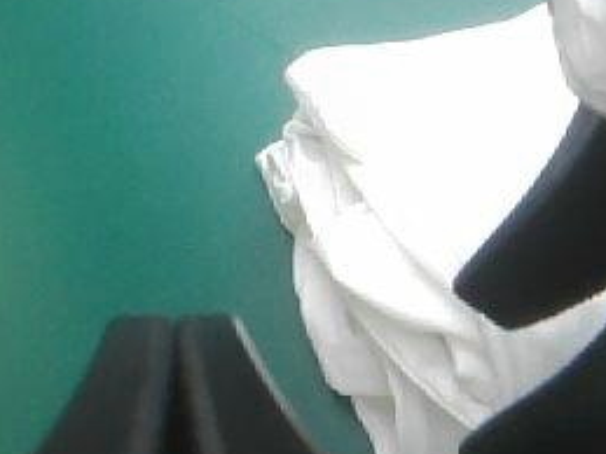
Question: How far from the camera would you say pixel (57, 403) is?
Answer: about 45.3cm

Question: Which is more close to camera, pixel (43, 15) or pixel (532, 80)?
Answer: pixel (532, 80)

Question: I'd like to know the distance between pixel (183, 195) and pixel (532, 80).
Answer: about 14.3cm

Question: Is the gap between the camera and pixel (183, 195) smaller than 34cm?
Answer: no

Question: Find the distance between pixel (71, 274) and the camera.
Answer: about 46.9cm

